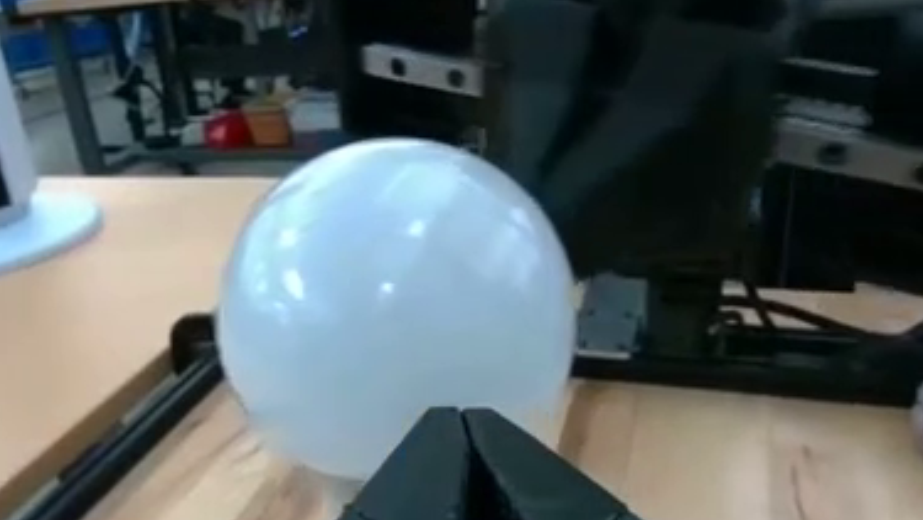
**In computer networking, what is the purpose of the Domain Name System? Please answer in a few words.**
Translating domain names into IP addresses

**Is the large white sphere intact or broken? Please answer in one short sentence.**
The large white sphere appears intact.

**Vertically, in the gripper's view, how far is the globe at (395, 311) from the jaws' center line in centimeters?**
up by 1.4

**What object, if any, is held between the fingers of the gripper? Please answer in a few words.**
Nothing

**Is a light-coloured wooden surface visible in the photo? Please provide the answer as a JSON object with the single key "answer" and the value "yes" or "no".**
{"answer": "yes"}

